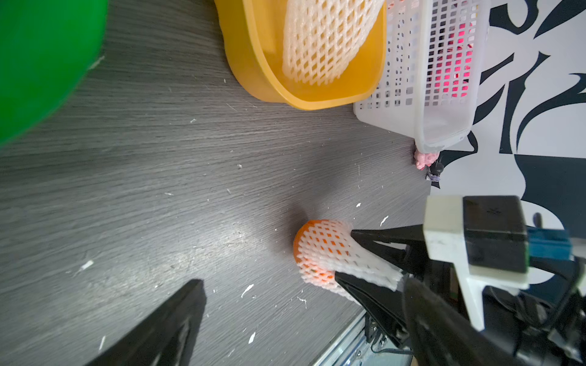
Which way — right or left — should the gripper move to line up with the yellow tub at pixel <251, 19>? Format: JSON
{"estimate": "left"}
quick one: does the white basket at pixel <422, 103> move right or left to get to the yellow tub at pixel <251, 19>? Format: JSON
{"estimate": "left"}
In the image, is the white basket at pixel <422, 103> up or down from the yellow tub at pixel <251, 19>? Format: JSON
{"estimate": "down"}
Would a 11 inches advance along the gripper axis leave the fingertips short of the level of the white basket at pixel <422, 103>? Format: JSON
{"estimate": false}
